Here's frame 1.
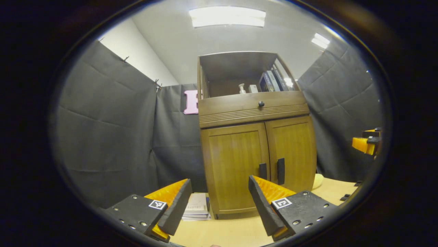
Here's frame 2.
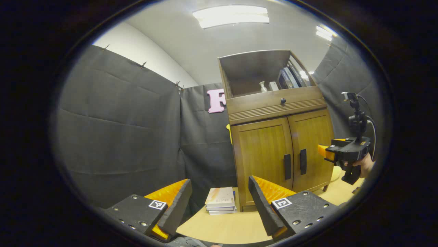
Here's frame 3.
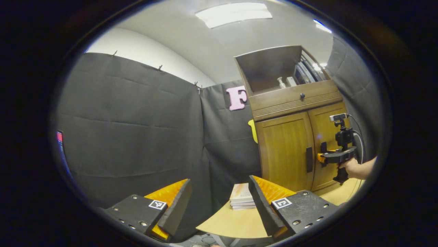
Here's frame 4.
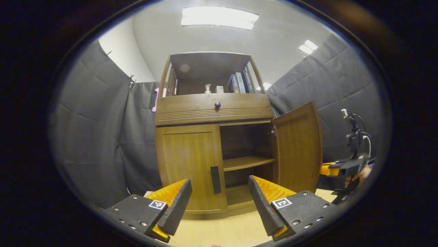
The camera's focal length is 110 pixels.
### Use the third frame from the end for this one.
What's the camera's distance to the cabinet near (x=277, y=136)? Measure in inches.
8.2

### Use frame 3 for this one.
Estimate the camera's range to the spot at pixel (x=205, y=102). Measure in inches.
23.9

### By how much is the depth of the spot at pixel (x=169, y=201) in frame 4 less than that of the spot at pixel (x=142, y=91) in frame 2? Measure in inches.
13.5

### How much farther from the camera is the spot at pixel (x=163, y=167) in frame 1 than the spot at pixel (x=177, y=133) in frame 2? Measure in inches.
3.7

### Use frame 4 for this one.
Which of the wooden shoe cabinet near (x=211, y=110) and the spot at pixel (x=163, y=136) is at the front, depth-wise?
spot at pixel (x=163, y=136)

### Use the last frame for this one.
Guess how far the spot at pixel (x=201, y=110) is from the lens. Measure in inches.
9.1

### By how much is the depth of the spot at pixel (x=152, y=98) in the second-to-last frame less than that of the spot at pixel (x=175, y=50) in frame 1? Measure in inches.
23.0

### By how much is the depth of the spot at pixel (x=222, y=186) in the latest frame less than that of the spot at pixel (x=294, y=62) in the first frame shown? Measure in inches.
37.4

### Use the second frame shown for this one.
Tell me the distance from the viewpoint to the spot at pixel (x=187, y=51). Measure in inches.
43.5

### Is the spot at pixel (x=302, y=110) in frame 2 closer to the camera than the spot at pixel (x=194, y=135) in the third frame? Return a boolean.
True

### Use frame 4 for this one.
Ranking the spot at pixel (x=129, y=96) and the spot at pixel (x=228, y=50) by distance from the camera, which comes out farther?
spot at pixel (x=228, y=50)

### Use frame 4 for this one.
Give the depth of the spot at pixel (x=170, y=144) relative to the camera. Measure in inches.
7.8

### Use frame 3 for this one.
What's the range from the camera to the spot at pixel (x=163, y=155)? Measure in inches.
15.0

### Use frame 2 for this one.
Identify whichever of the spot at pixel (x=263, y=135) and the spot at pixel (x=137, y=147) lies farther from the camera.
spot at pixel (x=137, y=147)

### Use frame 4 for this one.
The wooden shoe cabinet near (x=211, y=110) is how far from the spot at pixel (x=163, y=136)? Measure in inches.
4.8

